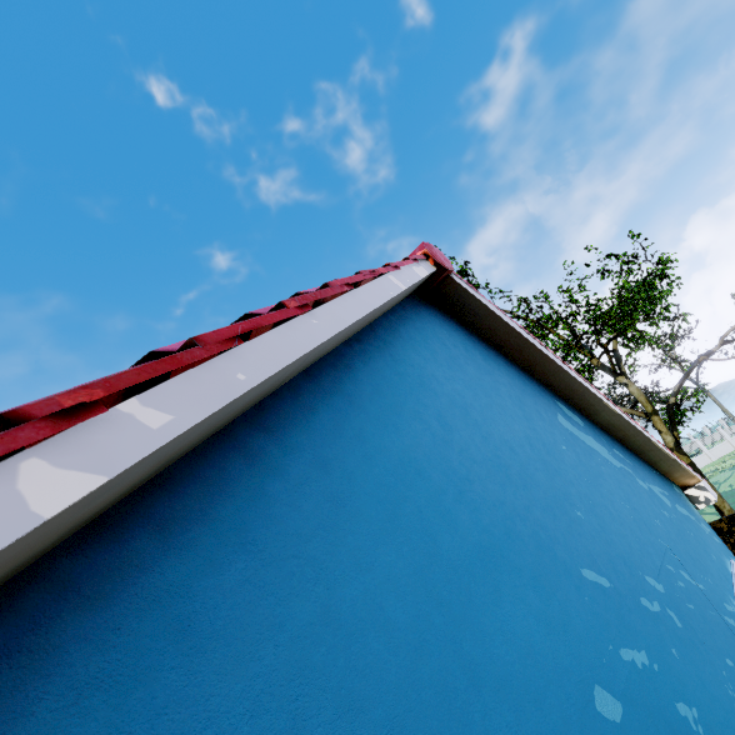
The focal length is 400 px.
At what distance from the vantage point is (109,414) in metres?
0.88

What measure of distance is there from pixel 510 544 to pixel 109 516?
193 centimetres

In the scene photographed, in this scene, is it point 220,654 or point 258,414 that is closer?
point 220,654

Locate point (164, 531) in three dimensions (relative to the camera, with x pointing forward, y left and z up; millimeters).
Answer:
(1092, 551, -445)

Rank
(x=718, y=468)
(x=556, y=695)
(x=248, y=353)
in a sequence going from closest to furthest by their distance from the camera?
1. (x=248, y=353)
2. (x=556, y=695)
3. (x=718, y=468)

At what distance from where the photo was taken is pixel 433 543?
1.78 m

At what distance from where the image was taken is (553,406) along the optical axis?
4.46m

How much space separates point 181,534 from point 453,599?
1127 mm

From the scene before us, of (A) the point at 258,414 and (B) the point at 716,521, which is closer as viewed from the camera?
(A) the point at 258,414

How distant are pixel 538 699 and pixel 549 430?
2.57 m

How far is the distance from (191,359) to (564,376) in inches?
181

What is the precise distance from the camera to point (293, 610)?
1196 millimetres

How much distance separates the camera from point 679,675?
8.38 feet

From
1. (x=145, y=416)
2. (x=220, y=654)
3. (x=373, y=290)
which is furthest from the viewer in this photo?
(x=373, y=290)

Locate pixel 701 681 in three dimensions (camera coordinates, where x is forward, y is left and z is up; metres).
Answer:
(2.71, -2.21, -2.08)

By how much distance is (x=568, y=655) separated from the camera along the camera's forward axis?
6.34 ft

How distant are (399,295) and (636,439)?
4.81 meters

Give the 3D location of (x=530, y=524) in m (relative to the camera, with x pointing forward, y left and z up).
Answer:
(2.47, -1.00, -0.96)

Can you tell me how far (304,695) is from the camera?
1.08 meters

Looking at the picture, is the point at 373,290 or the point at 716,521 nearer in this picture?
the point at 373,290

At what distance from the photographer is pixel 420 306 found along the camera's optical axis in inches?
142

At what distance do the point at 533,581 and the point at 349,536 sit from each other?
3.99ft

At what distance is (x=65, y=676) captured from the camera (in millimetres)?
813
